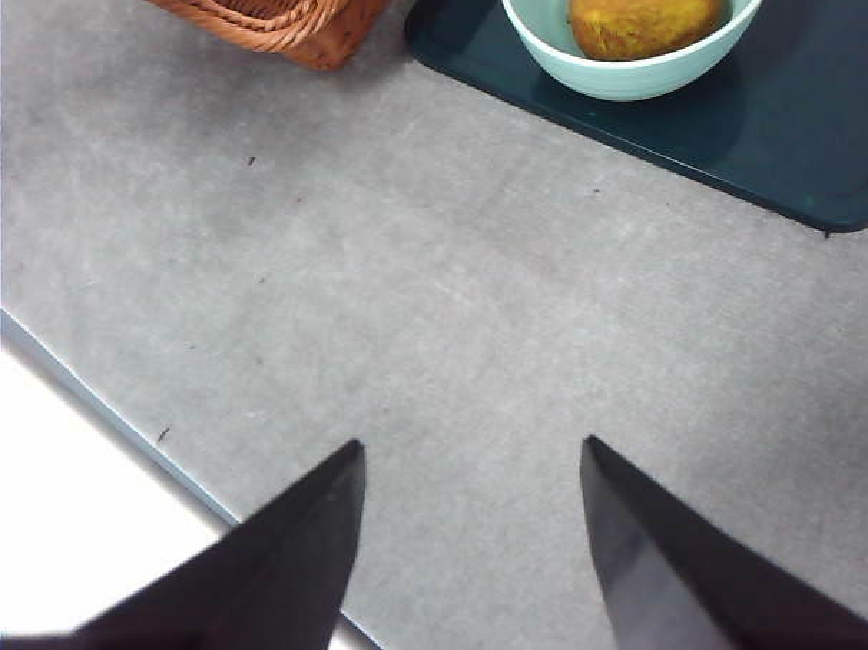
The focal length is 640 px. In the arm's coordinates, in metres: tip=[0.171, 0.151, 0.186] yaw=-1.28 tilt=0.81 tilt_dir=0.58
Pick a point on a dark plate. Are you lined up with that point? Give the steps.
Dark plate: at (802, 122)
Going straight down, the gripper lands at: (580, 524)
Offset right in the image ~ 0.113 m
Offset up in the image ~ 0.177 m
Image right, in the arm's axes = (cos(yaw), sin(yaw)) = (cos(-1.28), sin(-1.28)) = (0.287, -0.958)
Image up, in the arm's axes = (-sin(yaw), cos(yaw)) = (0.958, 0.287)
Move = offset right * image right + offset up * image up = 0.113 * (0.287, -0.958) + 0.177 * (0.958, 0.287) = (0.202, -0.057) m
Target = tip + move = (0.171, 0.151) + (0.202, -0.057) = (0.373, 0.094) m
Distance to move = sqrt(0.202**2 + (-0.057)**2) = 0.210 m
Lined up (within 0.02 m)? 0.210 >= 0.02, so no
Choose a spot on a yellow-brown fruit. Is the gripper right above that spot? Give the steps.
Yellow-brown fruit: at (645, 6)
Going straight down, the gripper lands at: (580, 524)
Offset right in the image ~ 0.048 m
Offset up in the image ~ 0.215 m
Image right, in the arm's axes = (cos(yaw), sin(yaw)) = (cos(-1.28), sin(-1.28)) = (0.287, -0.958)
Image up, in the arm's axes = (-sin(yaw), cos(yaw)) = (0.958, 0.287)
Move = offset right * image right + offset up * image up = 0.048 * (0.287, -0.958) + 0.215 * (0.958, 0.287) = (0.220, 0.016) m
Target = tip + move = (0.171, 0.151) + (0.220, 0.016) = (0.391, 0.167) m
Distance to move = sqrt(0.220**2 + 0.016**2) = 0.221 m
Lined up (within 0.02 m)? 0.221 >= 0.02, so no
